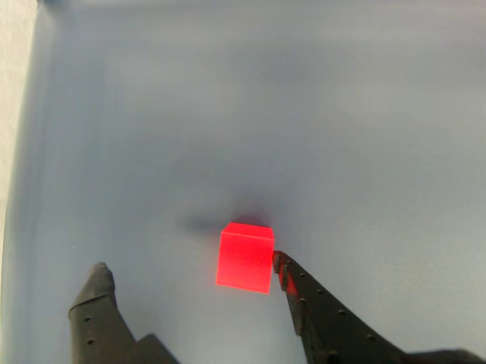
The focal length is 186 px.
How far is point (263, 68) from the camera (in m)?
0.147
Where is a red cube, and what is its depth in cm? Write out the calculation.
Location: (244, 258)
Edges: (218, 254), (271, 260)
Span in the image = sqrt((271 - 218)^2 + (260 - 254)^2) = 53 px
Actual span ≈ 3.2 cm
Depth = focal length * actual span / span in the image = 186 * 3.2 / 53 = 11.2 cm
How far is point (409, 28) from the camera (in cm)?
14.0
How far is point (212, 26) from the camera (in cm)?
14.7
